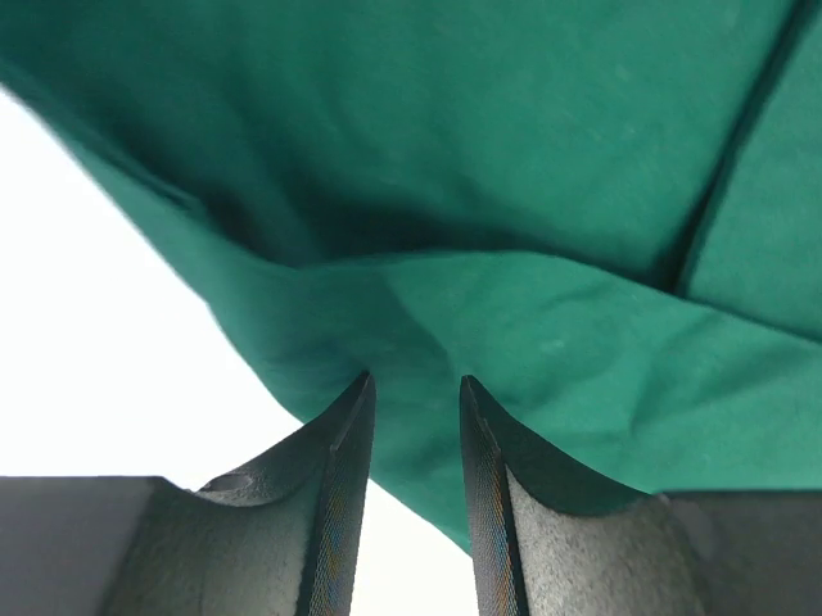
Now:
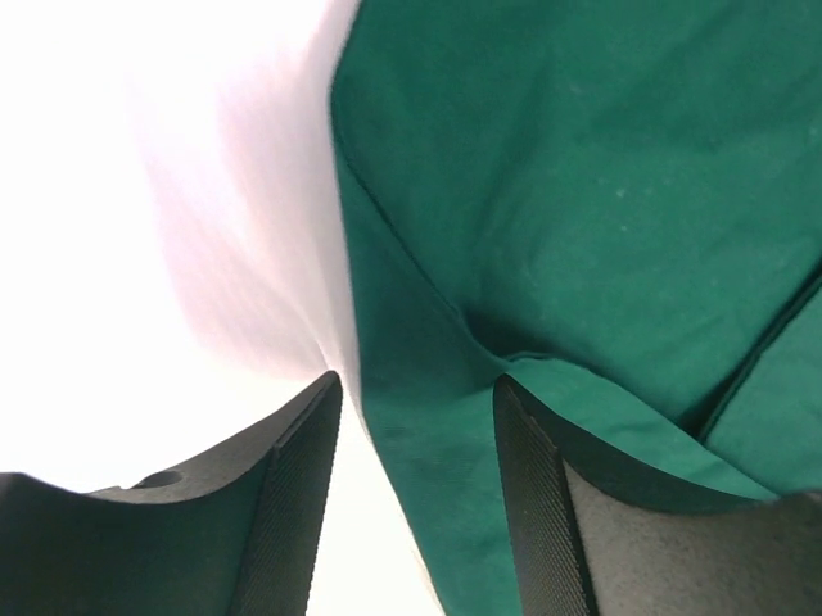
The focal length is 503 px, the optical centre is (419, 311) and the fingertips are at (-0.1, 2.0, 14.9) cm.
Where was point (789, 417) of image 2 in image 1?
[801, 235]
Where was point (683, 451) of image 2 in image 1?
[652, 310]
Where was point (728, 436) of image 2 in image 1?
[719, 275]
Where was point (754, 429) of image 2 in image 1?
[753, 259]
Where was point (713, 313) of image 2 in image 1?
[643, 120]
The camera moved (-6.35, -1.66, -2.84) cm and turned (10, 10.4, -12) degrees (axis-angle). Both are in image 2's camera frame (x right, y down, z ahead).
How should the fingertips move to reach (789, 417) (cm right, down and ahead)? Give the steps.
Same point in image 1: (801, 235)
Lens distortion: small
Corrected for the turn = (801, 235) rotated by (-10, -10.4, 12) degrees = (672, 390)
Disparity in x = 672 − 789 = -117 px
Pixels from centre = 672 − 419 = 253 px
Depth = (focal length × move right − pixels from centre × move ahead) ÷ disparity = (503 × (-6.35) − 253 × (-2.84)) ÷ (-117) = (-3194.05 − (-718.52)) ÷ (-117) = -2475.53 ÷ (-117) = 21.2 cm
Right of the camera ≈ 15.9 cm
Down from the camera ≈ 4.5 cm
Offset = (right, down, depth) − fingertips = (15.9, 4.5, 21.2) − (-0.1, 2.0, 14.9) = (16.0, 2.5, 6.3) cm
Would closing now pinch that exact spot? no
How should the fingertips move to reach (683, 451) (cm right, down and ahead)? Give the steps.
Same point in image 1: (652, 310)
Lens distortion: small
Corrected for the turn = (652, 310) rotated by (-10, -10.4, 12) degrees = (539, 433)
Disparity in x = 539 − 683 = -144 px
Pixels from centre = 539 − 419 = 120 px
Depth = (focal length × move right − pixels from centre × move ahead) ÷ disparity = (503 × (-6.35) − 120 × (-2.84)) ÷ (-144) = (-3194.05 − (-340.8)) ÷ (-144) = -2853.25 ÷ (-144) = 19.8 cm
Right of the camera = (x − centre x) × depth ÷ focal length = (683 − 419) × 19.8 ÷ 503 = 10.4 cm
Down from the camera = (y − centre y) × depth ÷ focal length = (451 − 311) × 19.8 ÷ 503 = 5.5 cm
Offset = (right, down, depth) − fingertips = (10.4, 5.5, 19.8) − (-0.1, 2.0, 14.9) = (10.5, 3.5, 4.9) cm
Would closing now pinch that exact spot? no
